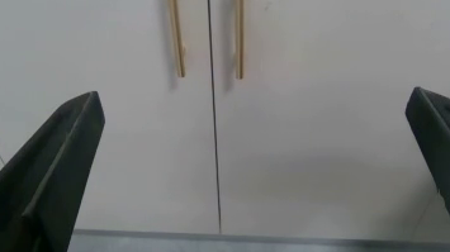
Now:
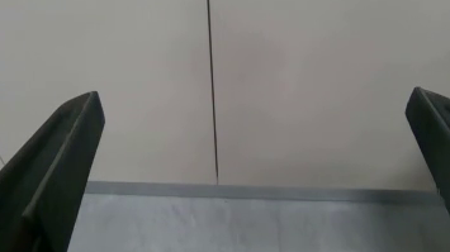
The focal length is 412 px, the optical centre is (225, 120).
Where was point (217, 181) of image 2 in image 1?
[220, 231]
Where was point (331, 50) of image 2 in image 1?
[316, 139]
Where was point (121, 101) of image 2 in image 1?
[139, 173]
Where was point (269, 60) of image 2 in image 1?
[264, 146]
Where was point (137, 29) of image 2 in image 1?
[154, 124]
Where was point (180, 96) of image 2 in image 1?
[189, 170]
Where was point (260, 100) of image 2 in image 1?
[257, 174]
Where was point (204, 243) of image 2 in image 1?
out of view
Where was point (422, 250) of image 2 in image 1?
out of view
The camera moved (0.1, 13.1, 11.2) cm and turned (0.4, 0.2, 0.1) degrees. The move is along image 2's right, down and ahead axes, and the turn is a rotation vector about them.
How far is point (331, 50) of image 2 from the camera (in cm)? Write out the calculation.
Same point in image 1: (316, 139)
Lens distortion: small
With the camera's turn undone = (316, 139) rotated by (-0.4, -0.2, -0.1) degrees = (315, 142)
Shift in y = 142 − 50 = 92 px
Pixels from centre = 142 − 120 = 22 px
Depth = (focal length × move down − pixels from centre × move ahead) ÷ shift = (412 × 13.1 − 22 × 11.2) ÷ 92 = (5397.2 − 246.4) ÷ 92 = 5150.8 ÷ 92 = 56.0 cm
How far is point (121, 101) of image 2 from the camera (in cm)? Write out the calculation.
Same point in image 1: (139, 173)
Lens distortion: small
With the camera's turn undone = (139, 173) rotated by (-0.4, -0.2, -0.1) degrees = (138, 176)
Shift in y = 176 − 101 = 75 px
Pixels from centre = 176 − 120 = 56 px
Depth = (focal length × move down − pixels from centre × move ahead) ÷ shift = (412 × 13.1 − 56 × 11.2) ÷ 75 = (5397.2 − 627.2) ÷ 75 = 4770 ÷ 75 = 63.6 cm
